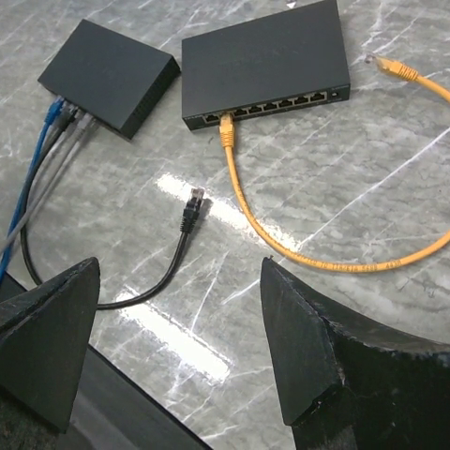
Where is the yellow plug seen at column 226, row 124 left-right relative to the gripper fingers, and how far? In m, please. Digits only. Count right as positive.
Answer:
+0.038
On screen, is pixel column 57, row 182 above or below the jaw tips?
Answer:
above
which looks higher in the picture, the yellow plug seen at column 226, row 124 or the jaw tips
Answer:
the yellow plug seen at column 226, row 124
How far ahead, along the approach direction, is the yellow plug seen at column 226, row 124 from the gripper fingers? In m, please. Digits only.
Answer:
0.224
